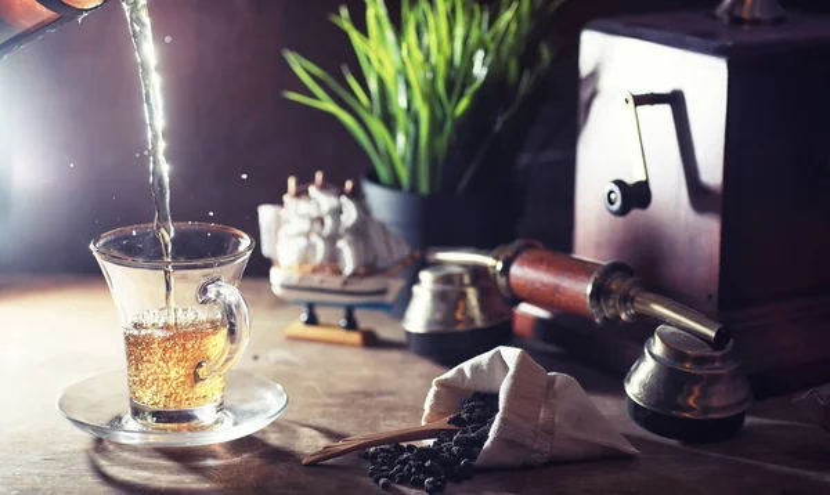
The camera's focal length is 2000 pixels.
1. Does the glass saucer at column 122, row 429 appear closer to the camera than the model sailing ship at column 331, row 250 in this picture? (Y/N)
Y
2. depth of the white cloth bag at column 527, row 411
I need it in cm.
roughly 99.5 cm
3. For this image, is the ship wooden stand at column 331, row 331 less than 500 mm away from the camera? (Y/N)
N
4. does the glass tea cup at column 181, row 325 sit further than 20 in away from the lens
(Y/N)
Y
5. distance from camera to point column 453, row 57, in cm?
roughly 122.2 cm
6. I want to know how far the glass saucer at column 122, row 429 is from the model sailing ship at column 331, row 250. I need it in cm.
roughly 20.3 cm
